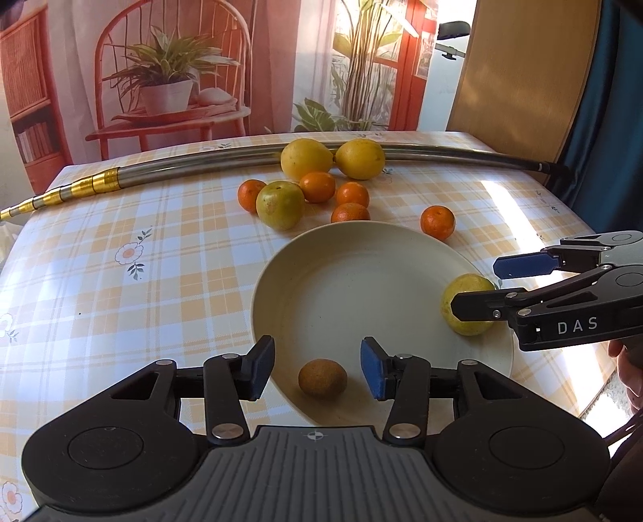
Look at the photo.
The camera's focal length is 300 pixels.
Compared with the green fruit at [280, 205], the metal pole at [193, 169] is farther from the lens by 85 mm.
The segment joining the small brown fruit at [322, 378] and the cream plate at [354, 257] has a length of 127 mm.
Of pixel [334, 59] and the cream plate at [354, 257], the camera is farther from pixel [334, 59].
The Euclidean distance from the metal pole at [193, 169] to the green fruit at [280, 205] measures 167 mm.
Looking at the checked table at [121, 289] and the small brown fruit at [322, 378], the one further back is the checked table.
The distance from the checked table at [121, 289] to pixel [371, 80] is 772 mm.
